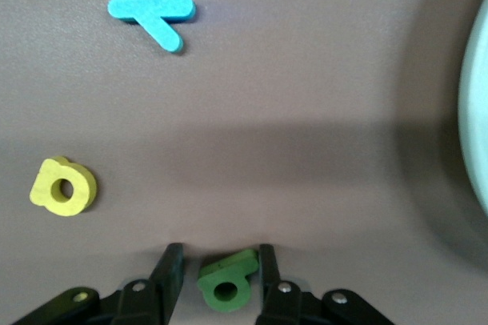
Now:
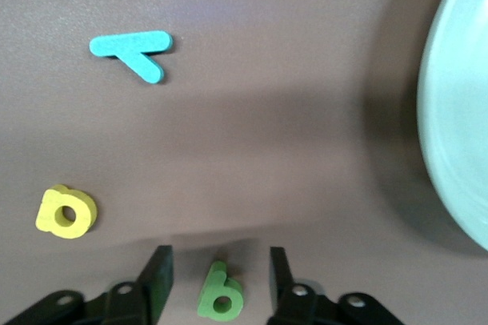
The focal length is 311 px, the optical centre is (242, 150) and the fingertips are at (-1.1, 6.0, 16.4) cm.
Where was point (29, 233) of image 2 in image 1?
[22, 207]
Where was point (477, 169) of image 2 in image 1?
out of view
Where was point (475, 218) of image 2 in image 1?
out of view
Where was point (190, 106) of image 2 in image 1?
[208, 82]
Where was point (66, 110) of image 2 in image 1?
[76, 76]
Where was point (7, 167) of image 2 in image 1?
[7, 133]
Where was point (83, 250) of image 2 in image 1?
[78, 232]
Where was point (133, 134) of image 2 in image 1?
[144, 107]
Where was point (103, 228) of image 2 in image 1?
[101, 209]
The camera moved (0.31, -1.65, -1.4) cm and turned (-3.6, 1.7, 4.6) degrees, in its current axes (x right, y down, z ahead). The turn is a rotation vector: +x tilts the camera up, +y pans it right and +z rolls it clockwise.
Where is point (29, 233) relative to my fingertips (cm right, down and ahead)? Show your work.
In image 1: (22, 207)
Lens distortion: small
Without the rotation = (22, 207) rotated by (3.6, -1.7, -4.6) degrees = (15, 206)
Shift in y = 206 - 233 = -27 px
Pixels from centre = 206 - 150 = 56 px
Depth = (focal length × move down - pixels from centre × move ahead) / shift = (311 × (-1.65) - 56 × (-1.4)) / (-27) = (-513.15 - (-78.4)) / (-27) = -434.75 / (-27) = 16.1 cm
Right of the camera ≈ -11.2 cm
Down from the camera ≈ 4.3 cm
From the fingertips = (right, down, depth) - fingertips = (-11.2, 4.3, 16.1) - (-1.1, 6.0, 16.4) = (-10.1, -1.7, -0.3) cm
Between the fingers? no
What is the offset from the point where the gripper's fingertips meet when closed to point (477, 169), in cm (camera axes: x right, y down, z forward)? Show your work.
In image 1: out of view, so can't triangulate
Estimated depth ≈ 16.2 cm
Right of the camera ≈ 12.4 cm
Down from the camera ≈ 1.0 cm
From the fingertips = (right, down, depth) - fingertips = (12.4, 1.0, 16.2) - (-1.1, 6.0, 16.4) = (13.5, -5.0, -0.2) cm
Between the fingers? no
